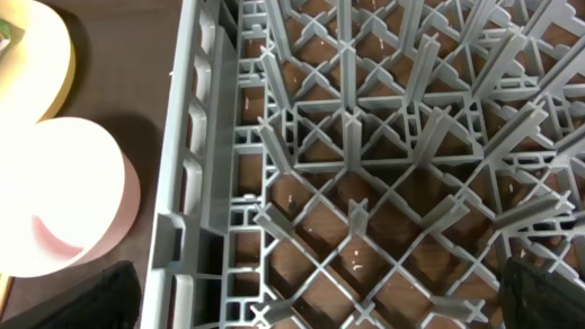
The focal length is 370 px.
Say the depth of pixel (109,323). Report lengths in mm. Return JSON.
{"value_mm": 86}
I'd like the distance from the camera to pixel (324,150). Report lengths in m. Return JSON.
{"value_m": 0.300}
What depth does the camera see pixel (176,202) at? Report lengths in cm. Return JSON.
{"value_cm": 21.3}
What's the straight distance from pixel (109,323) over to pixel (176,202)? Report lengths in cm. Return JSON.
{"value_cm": 13.0}
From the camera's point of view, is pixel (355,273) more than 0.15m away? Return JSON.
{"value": true}
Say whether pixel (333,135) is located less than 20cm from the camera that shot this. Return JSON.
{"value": false}
